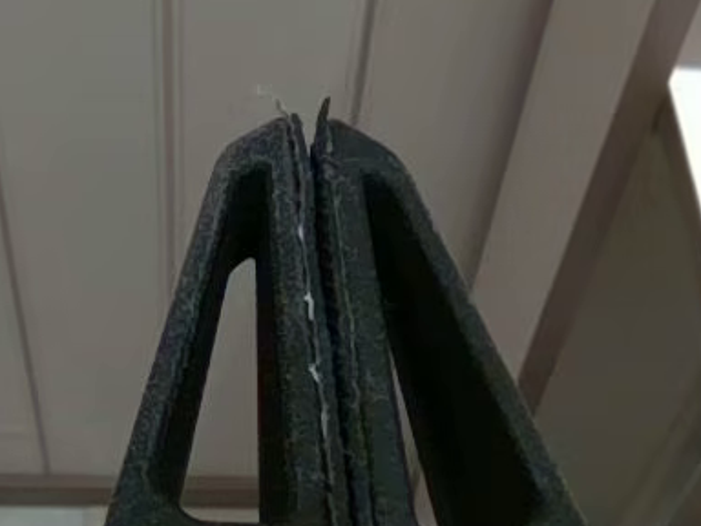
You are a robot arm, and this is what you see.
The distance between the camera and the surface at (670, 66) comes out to 51.1 cm.
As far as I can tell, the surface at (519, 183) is 75.7 cm from the camera.
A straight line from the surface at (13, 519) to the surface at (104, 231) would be 40.4 cm long.
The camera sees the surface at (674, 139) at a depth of 50.9 cm.
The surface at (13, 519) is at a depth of 112.2 cm.
